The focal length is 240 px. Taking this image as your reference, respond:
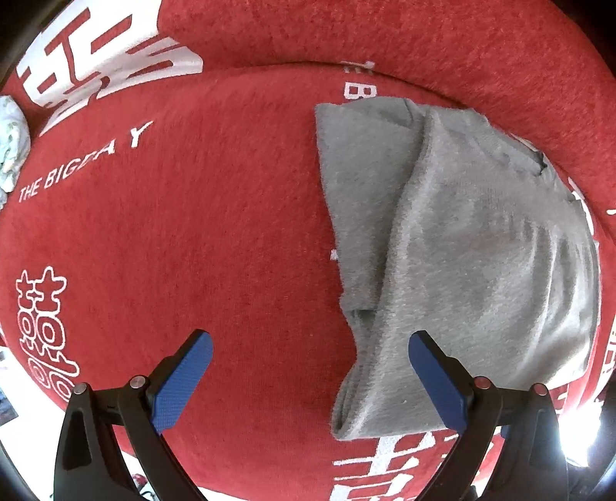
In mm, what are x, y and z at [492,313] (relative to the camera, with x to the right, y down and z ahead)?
(137, 37, 133)

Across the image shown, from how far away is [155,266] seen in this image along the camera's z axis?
15.4 cm

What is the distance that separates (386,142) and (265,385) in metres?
0.20

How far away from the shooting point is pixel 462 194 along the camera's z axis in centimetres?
15.6

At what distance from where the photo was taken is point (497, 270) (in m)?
0.13

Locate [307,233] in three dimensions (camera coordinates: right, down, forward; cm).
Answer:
(0.1, -2.0, 15.7)

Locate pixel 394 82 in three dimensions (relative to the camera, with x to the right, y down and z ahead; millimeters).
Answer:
(90, -185, 179)

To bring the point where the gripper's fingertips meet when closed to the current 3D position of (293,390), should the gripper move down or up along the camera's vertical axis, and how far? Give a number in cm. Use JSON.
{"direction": "down", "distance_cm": 5.0}

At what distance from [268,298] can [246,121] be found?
14.5 cm

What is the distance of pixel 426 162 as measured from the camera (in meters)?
0.15

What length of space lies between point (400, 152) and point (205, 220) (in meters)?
0.16

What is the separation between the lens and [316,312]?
0.15 meters

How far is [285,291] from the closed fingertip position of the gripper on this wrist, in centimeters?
3.0

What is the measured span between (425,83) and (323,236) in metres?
0.20

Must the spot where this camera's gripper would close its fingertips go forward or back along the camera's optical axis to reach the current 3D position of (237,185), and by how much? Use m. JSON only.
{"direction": "forward", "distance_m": 0.031}

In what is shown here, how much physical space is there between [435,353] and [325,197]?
0.12 m

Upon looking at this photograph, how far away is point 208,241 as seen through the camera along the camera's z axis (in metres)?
0.16

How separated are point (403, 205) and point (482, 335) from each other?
112 mm

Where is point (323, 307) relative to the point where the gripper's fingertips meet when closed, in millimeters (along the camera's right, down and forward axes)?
(11, -7, 20)

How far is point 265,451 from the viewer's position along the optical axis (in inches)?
5.40

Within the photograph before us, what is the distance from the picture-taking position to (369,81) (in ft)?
0.59

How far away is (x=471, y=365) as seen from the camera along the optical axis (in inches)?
5.27
